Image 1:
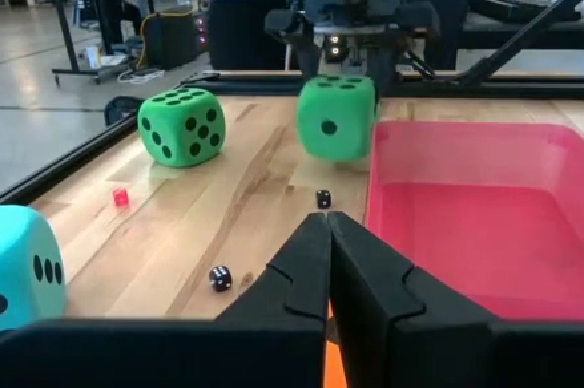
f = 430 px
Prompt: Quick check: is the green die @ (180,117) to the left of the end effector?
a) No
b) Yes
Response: b

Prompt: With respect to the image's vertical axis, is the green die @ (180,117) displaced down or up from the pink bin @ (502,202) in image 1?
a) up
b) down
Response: a

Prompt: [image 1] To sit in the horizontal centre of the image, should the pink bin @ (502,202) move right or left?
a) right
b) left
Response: b

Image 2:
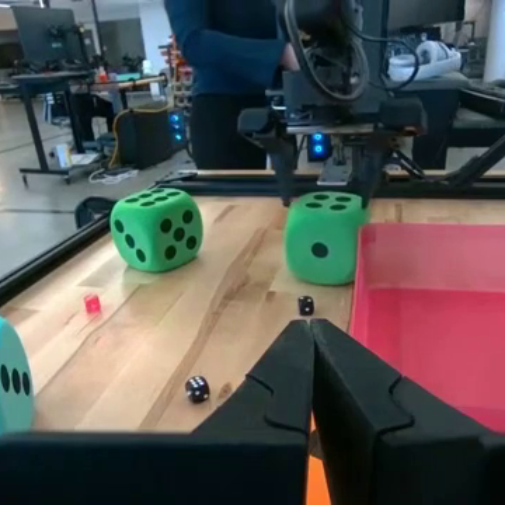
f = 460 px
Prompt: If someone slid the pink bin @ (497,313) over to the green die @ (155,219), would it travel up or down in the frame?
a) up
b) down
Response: a

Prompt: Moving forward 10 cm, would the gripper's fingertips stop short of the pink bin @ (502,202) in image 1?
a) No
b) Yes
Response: b

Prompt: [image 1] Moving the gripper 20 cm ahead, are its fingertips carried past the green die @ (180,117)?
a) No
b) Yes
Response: a

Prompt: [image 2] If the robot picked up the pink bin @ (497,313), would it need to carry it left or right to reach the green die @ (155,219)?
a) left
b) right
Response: a

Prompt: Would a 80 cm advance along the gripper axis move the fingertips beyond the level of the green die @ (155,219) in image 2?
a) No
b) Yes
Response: b

